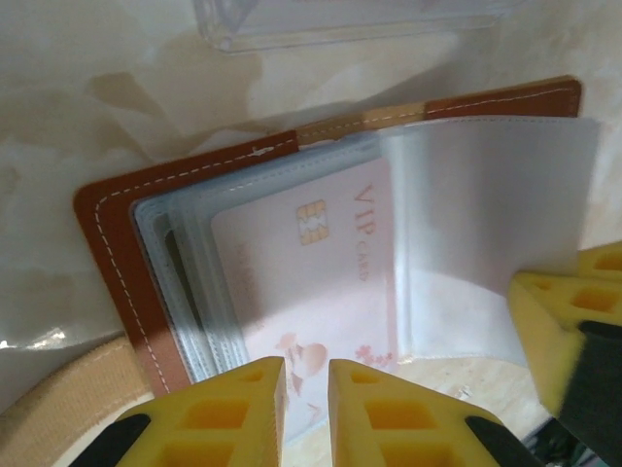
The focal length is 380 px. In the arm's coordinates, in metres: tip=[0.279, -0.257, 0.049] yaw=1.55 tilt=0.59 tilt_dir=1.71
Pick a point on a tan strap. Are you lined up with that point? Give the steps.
Tan strap: at (58, 409)
Spot straight below the gripper: (268, 335)
Offset right in the image ≈ -0.054 m
Offset up in the image ≈ -0.012 m
Image right, in the arm's axes = (cos(yaw), sin(yaw)) = (cos(1.55), sin(1.55)) = (0.021, 1.000)
Image up, in the arm's axes = (-sin(yaw), cos(yaw)) = (-1.000, 0.021)
Move = offset right · image right + offset up · image up = -0.054 · (0.021, 1.000) + (-0.012) · (-1.000, 0.021) = (0.011, -0.054) m
Target = tip + move = (0.279, -0.257) + (0.011, -0.054) = (0.290, -0.311) m
Distance to move = √(0.011² + (-0.054)²) = 0.055 m
Lined up (within 0.02 m)? 0.055 ≥ 0.02, so no
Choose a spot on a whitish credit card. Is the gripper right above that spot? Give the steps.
Whitish credit card: at (311, 272)
Spot straight below the gripper: (268, 335)
Offset right in the image ≈ 0.014 m
Offset up in the image ≈ 0.016 m
Image right, in the arm's axes = (cos(yaw), sin(yaw)) = (cos(1.55), sin(1.55)) = (0.021, 1.000)
Image up, in the arm's axes = (-sin(yaw), cos(yaw)) = (-1.000, 0.021)
Move = offset right · image right + offset up · image up = 0.014 · (0.021, 1.000) + 0.016 · (-1.000, 0.021) = (-0.016, 0.014) m
Target = tip + move = (0.279, -0.257) + (-0.016, 0.014) = (0.263, -0.243) m
Distance to move = √((-0.016)² + 0.014²) = 0.021 m
Lined up (within 0.02 m)? 0.021 ≥ 0.02, so no
